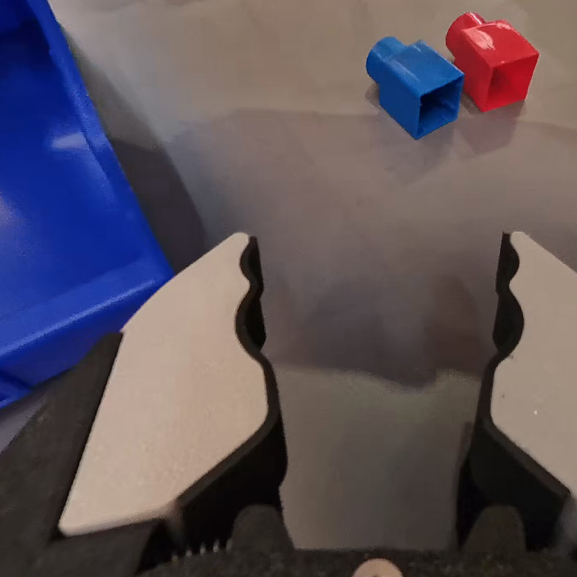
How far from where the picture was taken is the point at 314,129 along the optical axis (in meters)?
0.270

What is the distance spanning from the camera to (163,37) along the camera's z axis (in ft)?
1.091

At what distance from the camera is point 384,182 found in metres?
0.243

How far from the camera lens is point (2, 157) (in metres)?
0.292

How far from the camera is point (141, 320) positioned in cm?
10.0

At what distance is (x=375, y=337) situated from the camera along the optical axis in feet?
0.666

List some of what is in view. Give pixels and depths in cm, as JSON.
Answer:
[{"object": "blue one-stud block", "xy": [415, 87], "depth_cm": 23.1}, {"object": "red one-stud block", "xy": [492, 62], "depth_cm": 22.9}]

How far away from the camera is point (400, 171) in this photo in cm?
24.5
